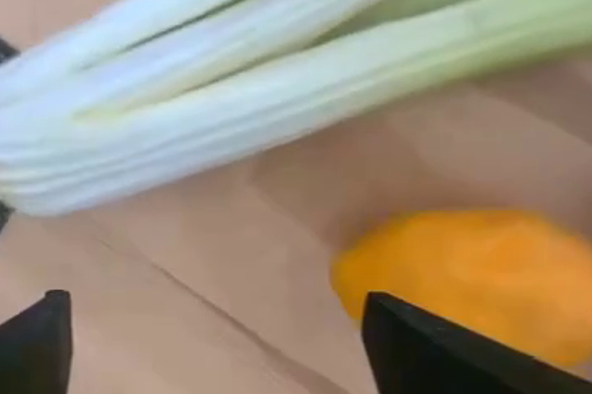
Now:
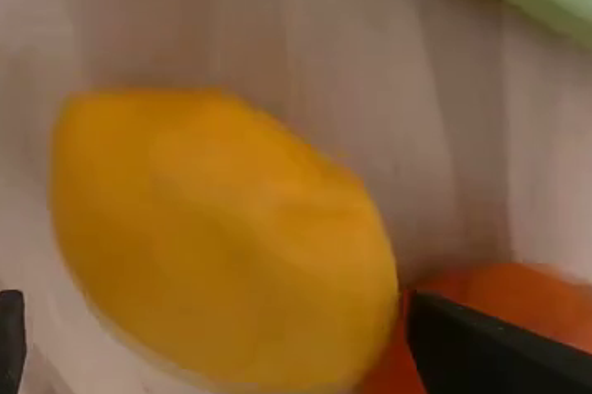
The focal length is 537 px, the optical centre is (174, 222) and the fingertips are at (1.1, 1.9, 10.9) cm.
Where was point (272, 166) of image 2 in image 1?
[454, 238]
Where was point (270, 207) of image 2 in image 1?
[464, 261]
